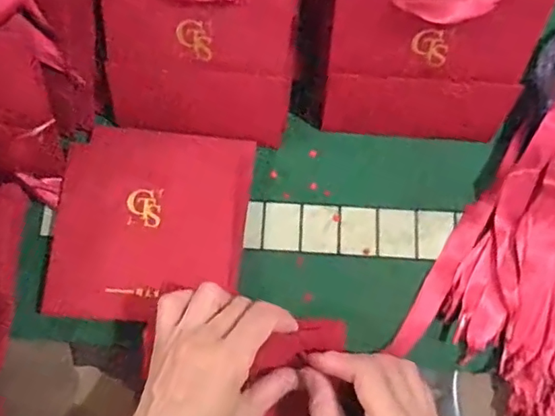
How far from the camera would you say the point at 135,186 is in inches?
16.17

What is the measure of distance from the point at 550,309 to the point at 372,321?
129 mm

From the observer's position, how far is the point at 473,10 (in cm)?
35.0

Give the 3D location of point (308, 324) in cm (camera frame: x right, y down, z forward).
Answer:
(2.1, 8.2, 36.4)

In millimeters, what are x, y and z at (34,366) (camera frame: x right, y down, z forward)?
(-192, 126, 402)

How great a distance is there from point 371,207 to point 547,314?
15.0 cm

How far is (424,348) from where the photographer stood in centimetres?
40.0

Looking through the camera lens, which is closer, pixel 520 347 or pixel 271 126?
pixel 520 347

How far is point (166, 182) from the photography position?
412 mm

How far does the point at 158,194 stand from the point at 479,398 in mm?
290

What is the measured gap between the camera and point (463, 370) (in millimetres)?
398

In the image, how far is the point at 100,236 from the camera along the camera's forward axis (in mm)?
398

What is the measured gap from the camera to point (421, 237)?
16.66 inches

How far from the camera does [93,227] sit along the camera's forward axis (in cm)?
40.0

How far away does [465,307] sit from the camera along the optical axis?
15.81 inches

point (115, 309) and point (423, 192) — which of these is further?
point (423, 192)

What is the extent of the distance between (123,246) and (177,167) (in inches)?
2.96

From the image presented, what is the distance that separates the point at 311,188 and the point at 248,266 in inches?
3.33

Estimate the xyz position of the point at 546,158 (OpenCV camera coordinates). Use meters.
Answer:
(0.204, -0.038, 0.404)

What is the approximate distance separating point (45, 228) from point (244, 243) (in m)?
0.17
